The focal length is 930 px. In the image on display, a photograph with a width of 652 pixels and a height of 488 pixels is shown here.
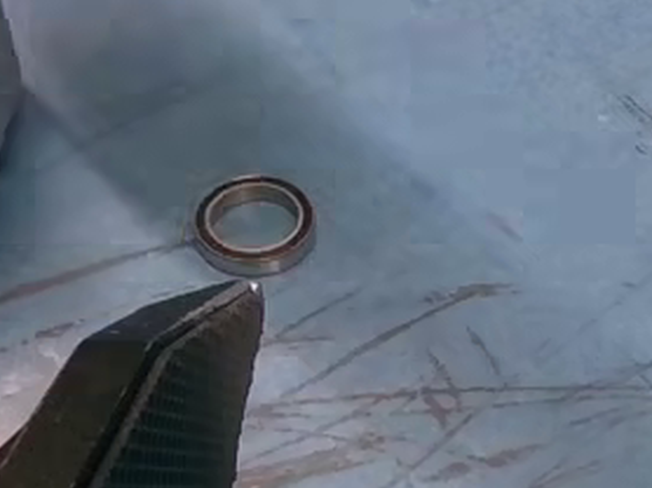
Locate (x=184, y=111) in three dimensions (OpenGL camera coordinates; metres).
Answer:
(-0.027, 0.026, -0.189)

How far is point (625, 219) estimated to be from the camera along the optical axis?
17.0 centimetres

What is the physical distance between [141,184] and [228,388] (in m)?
0.087

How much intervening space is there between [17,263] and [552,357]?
3.54 inches

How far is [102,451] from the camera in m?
0.072

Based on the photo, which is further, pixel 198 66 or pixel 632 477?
pixel 198 66

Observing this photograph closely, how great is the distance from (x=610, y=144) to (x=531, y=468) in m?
0.077

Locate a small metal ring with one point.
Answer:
(256, 224)

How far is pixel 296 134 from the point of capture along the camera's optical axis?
0.185 metres

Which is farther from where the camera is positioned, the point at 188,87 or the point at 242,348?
the point at 188,87

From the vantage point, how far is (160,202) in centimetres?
17.2

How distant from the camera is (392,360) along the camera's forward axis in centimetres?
14.9

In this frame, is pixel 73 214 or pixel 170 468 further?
pixel 73 214

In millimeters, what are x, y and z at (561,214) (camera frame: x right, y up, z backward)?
(45, 5, -171)

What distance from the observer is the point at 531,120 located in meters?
0.189

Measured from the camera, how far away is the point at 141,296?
0.158 m

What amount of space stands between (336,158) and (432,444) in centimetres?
6.4

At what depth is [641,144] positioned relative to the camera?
0.184m
